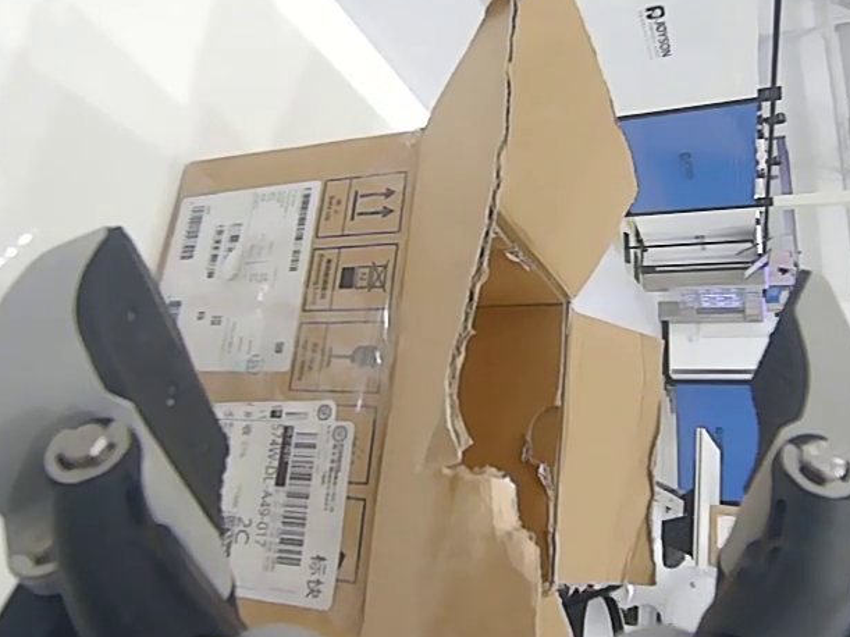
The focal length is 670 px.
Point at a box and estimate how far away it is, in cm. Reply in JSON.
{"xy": [438, 434], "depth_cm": 18.5}
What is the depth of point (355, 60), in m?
0.583
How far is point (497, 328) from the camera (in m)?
0.607
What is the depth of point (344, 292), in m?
0.310
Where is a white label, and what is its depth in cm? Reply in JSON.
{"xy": [235, 271], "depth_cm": 34.2}
